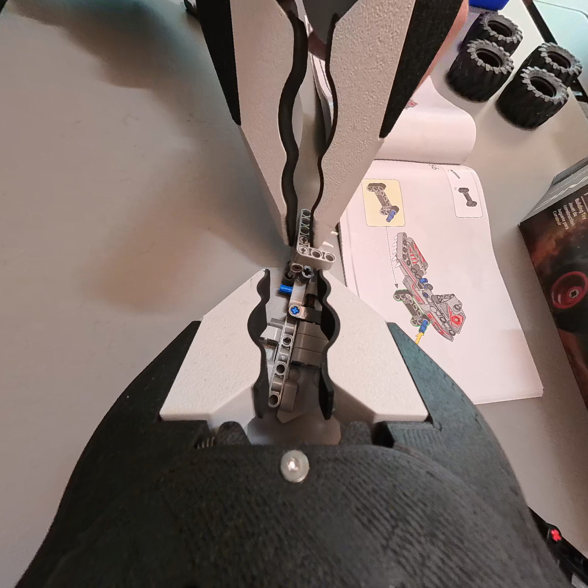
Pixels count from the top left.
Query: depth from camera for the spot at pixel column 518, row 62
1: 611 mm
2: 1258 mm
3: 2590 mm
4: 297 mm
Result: 4
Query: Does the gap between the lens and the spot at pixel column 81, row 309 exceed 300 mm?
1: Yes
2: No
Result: 2
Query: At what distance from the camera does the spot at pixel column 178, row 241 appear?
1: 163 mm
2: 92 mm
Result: 1
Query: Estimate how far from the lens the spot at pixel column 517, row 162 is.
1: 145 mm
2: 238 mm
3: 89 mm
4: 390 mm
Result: 2
